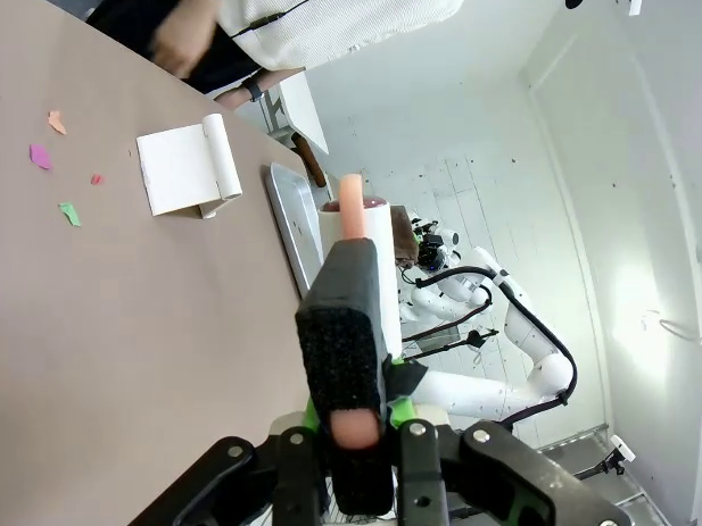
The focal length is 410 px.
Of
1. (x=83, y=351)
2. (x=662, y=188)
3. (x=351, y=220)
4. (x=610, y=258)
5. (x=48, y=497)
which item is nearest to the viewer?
(x=351, y=220)

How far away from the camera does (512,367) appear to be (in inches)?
153.38

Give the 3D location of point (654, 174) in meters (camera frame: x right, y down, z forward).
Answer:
(1.961, -0.605, 2.123)

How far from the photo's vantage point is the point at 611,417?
371.6cm

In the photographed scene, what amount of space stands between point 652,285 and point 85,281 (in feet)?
10.822

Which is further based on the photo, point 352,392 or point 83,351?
point 83,351

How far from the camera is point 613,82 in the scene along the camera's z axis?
2.233m

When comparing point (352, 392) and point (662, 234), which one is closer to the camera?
point (352, 392)

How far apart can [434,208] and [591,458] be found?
340.1cm

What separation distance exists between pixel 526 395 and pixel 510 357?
311.8cm

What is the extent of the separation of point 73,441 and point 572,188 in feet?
13.619

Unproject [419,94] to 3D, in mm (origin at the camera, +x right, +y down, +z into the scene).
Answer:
(709, -1785, 4066)

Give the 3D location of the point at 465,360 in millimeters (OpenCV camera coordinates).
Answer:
(1162, 984, 3963)

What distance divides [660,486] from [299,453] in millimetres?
4219

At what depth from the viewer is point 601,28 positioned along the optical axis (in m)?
2.096

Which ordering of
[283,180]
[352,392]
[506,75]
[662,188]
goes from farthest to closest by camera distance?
[506,75]
[662,188]
[283,180]
[352,392]

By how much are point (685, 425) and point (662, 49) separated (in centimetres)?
260.4

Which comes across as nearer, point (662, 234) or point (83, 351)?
point (83, 351)

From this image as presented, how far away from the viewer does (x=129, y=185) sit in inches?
16.29

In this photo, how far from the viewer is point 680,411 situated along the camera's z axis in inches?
88.09

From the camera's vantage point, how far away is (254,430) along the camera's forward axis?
521 millimetres

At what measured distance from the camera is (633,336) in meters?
2.967

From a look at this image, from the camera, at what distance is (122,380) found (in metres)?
0.324
